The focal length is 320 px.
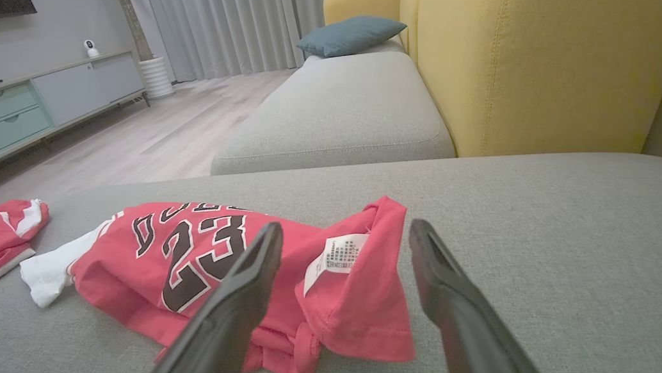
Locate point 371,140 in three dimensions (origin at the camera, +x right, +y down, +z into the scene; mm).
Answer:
(84, -97, 668)

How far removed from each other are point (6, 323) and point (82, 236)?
13.5 cm

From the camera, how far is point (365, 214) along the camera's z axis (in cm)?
21.3

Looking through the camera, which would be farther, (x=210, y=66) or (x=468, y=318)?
(x=210, y=66)

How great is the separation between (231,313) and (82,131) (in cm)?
326.6

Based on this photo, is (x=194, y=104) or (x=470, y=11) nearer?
(x=470, y=11)

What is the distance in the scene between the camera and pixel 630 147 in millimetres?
529

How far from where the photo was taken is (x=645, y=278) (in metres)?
0.235

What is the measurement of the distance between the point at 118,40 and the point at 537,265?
394.9 centimetres

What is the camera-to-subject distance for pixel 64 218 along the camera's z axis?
49.3 centimetres

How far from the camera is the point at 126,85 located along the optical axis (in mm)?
2786

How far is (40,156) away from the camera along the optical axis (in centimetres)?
221.1

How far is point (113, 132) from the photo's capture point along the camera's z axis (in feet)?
7.962

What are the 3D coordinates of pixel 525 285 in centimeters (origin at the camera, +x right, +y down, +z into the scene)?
(15.9, 8.1, 24.7)

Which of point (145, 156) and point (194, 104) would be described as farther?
point (194, 104)

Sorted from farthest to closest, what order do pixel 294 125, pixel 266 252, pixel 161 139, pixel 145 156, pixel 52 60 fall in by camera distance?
1. pixel 52 60
2. pixel 161 139
3. pixel 145 156
4. pixel 294 125
5. pixel 266 252

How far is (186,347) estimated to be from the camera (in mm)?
62

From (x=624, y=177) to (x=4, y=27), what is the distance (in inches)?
133.66

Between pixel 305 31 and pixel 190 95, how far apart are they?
1434mm

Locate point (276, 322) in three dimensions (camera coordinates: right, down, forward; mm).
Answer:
(-40, 100, 228)

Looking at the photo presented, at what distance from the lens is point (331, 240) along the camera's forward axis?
20.4 centimetres

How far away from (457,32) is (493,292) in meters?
0.599

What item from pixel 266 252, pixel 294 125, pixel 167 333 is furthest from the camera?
pixel 294 125
